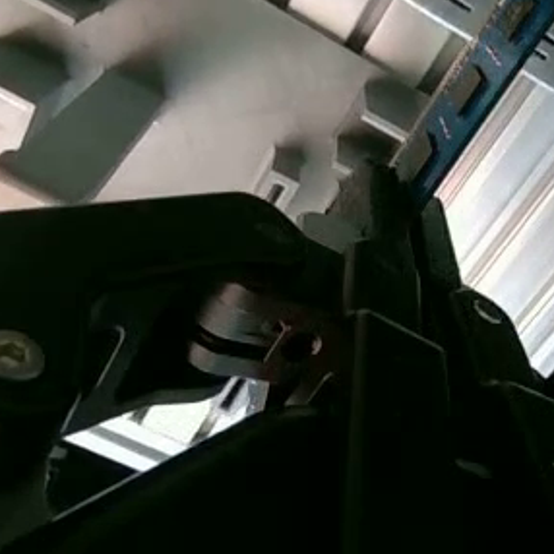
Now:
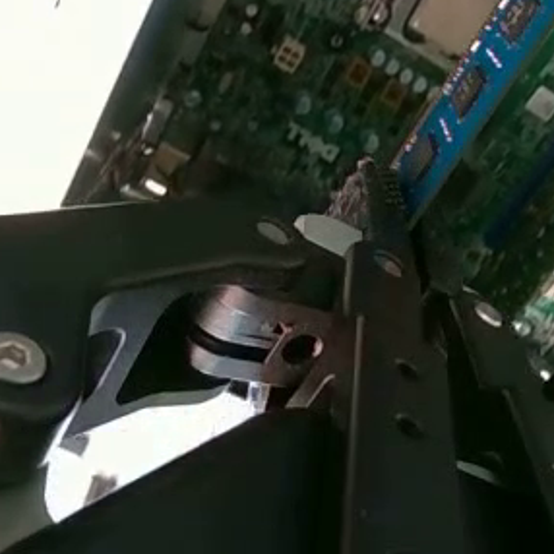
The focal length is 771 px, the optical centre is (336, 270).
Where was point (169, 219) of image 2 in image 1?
on the gripper
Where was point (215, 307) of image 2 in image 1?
moved
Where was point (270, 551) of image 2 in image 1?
on the gripper
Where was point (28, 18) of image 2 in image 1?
out of view
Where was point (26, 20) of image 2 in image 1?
out of view
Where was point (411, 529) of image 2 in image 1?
on the gripper
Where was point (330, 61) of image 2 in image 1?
out of view
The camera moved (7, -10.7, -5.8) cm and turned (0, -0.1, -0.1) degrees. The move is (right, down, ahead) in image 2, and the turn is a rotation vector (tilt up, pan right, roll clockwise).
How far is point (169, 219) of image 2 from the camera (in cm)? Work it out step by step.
Same point in image 1: it moves with the camera, so can't triangulate
Depth: about 10.8 cm
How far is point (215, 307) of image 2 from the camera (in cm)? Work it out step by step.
Same point in image 1: it moved, so can't triangulate
Depth: about 11.2 cm
